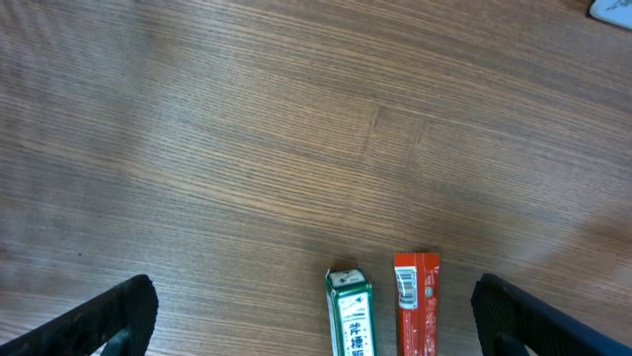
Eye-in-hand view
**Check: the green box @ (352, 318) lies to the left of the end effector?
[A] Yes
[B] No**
[B] No

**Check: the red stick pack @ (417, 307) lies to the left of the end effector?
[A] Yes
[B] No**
[B] No

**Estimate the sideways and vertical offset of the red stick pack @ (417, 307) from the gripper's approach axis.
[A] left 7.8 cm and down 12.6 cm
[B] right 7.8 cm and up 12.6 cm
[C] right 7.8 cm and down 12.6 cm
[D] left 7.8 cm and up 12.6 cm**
[C] right 7.8 cm and down 12.6 cm

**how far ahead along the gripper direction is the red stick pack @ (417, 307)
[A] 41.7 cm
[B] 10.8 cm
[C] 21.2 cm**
[B] 10.8 cm

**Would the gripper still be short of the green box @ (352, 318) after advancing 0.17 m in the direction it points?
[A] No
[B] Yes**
[A] No

